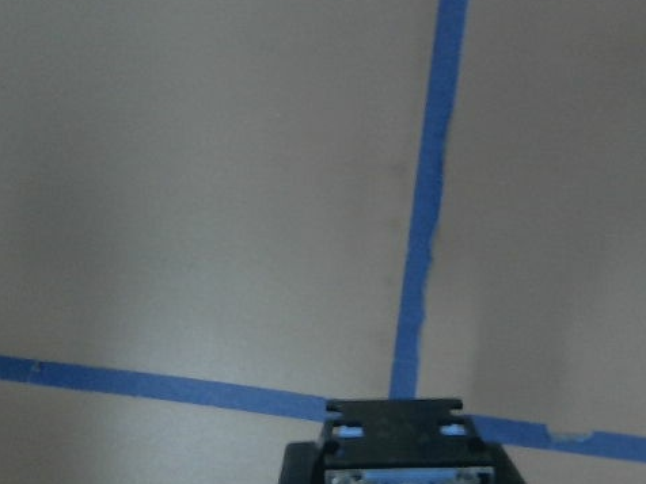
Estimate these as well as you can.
distance camera the spot at pixel (460, 355)
[A] 385 mm [B] 135 mm [C] 228 mm [D] 649 mm
Answer:
C
How far does the spot at pixel (56, 464) lie from the point of view of this shot?
[A] 918 mm [B] 478 mm [C] 249 mm
Answer:
C
Does the spot at pixel (255, 185) fall at a range of less than 100 mm from the camera?
[A] Yes [B] No
Answer:
B
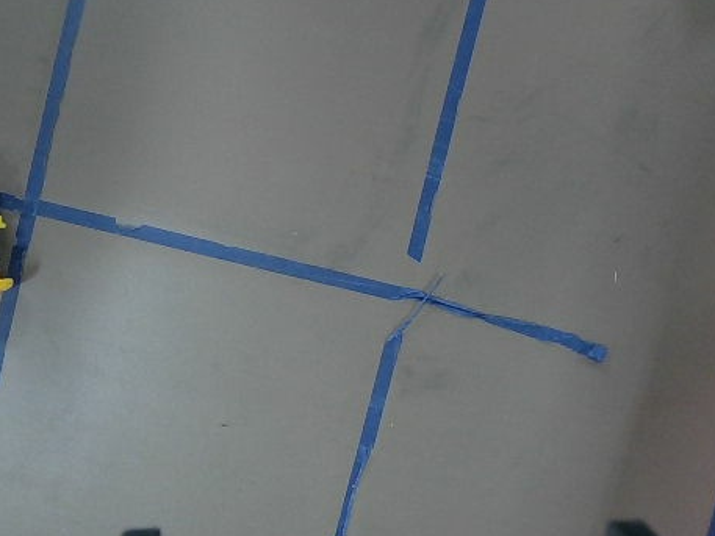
distance camera the spot at pixel (687, 249)
[A] 775 mm [B] 474 mm
Answer:
B
How far does the spot at pixel (402, 458) lie from the point of view of this shot?
[A] 296 mm [B] 745 mm [C] 1180 mm [D] 470 mm
Answer:
D
Does the spot at pixel (643, 160) fall at a range of less than 200 mm from the camera?
[A] No [B] Yes
Answer:
A
